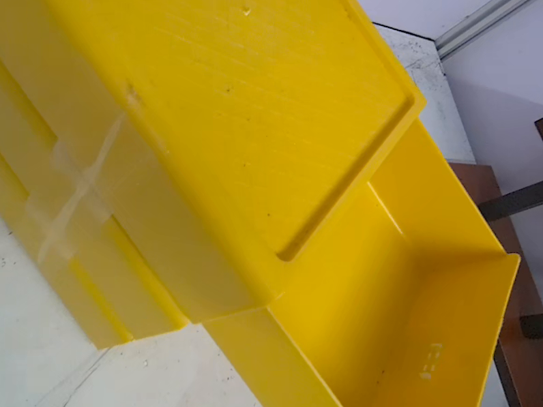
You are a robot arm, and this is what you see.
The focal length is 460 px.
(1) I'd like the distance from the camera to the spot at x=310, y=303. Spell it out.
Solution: Thirty centimetres.
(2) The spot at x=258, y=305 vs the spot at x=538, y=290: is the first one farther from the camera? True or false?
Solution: False.
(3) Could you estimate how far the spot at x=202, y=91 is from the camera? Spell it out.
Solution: Twenty centimetres.
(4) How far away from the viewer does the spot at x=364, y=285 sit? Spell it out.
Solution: Thirty-three centimetres.
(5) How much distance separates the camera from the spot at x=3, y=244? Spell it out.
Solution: Thirty-three centimetres.
